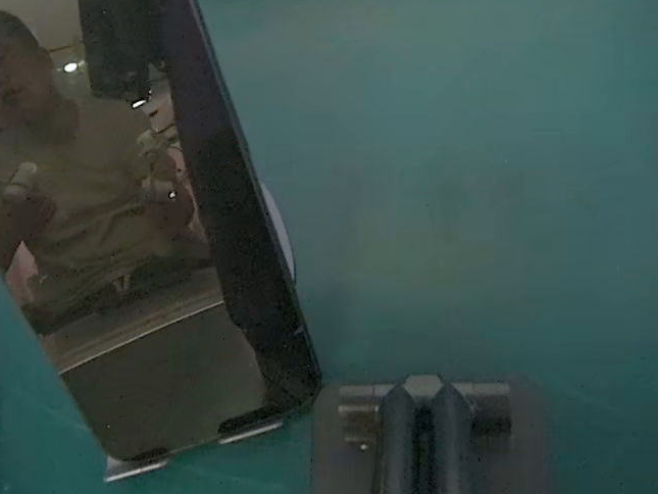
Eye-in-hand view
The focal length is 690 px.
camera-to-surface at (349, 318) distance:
9.3 inches
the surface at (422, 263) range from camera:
9.4 inches
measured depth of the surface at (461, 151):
9.9 inches
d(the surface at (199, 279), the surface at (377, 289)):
2.8 inches
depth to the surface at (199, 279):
7.5 inches
